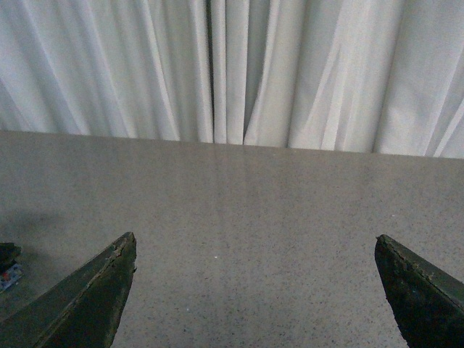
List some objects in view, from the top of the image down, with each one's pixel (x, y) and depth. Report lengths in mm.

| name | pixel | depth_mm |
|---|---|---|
| white curtain | [382, 76] | 552 |
| black and blue object | [11, 271] | 353 |

